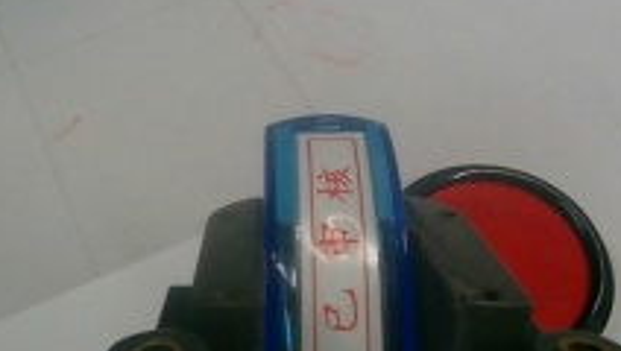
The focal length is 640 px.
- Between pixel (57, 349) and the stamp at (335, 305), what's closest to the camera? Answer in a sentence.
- It looks like the stamp at (335, 305) is nearer.
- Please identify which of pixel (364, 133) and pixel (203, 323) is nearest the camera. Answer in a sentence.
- Pixel (203, 323) is closer.
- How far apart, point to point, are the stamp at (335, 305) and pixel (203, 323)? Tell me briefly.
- Looks like 0.8 in.
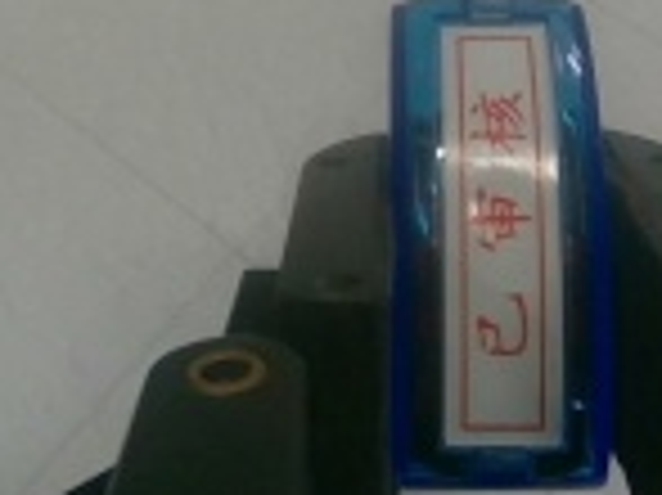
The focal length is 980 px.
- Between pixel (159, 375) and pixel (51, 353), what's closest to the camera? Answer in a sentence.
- It looks like pixel (159, 375) is nearer.
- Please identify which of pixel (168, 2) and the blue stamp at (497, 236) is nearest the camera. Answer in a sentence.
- The blue stamp at (497, 236) is closer.
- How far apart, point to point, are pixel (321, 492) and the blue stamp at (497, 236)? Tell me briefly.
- Looks like 1.1 in.
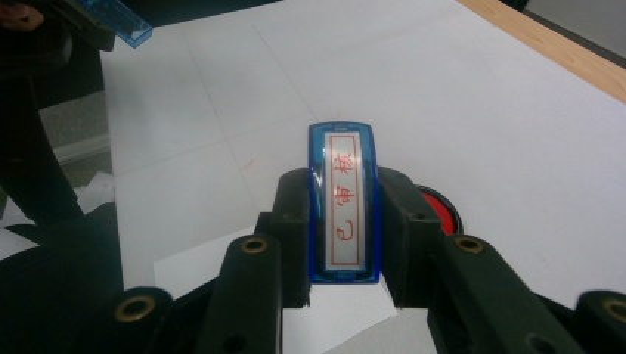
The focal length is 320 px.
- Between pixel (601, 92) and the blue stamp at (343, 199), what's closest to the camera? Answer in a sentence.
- It looks like the blue stamp at (343, 199) is nearer.
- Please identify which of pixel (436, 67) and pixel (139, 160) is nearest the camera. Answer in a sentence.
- Pixel (139, 160) is closer.
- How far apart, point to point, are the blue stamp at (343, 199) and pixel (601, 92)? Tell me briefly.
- Looks like 16.3 in.
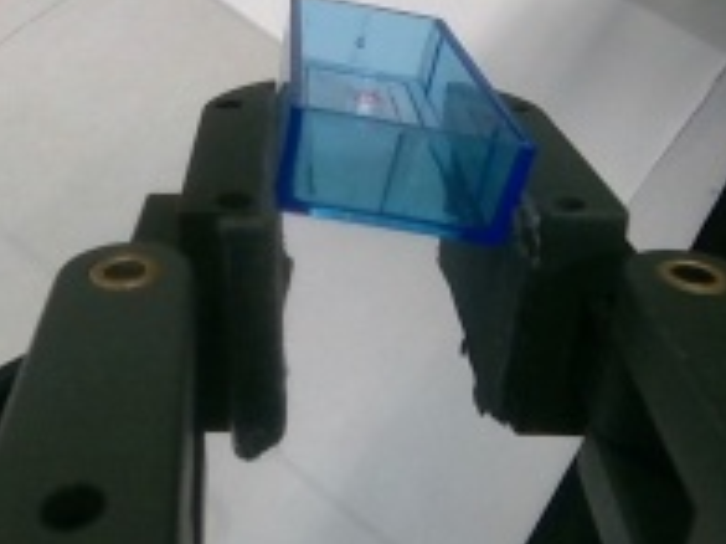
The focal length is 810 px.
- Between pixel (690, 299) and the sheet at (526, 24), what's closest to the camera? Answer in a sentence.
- It looks like pixel (690, 299) is nearer.
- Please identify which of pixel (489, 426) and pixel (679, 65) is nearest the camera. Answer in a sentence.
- Pixel (489, 426) is closer.
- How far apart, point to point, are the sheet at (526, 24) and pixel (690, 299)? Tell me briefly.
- Looks like 8.6 in.
